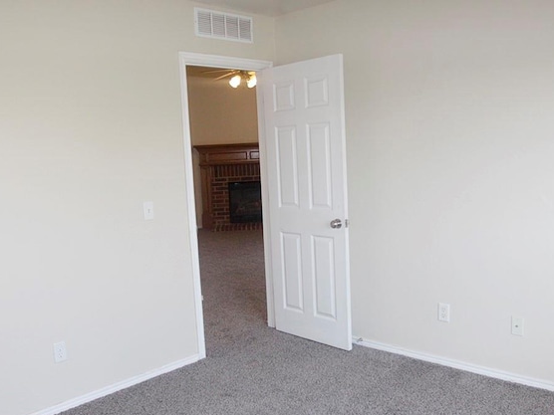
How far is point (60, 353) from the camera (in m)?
3.031
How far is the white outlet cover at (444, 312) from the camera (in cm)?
341.4
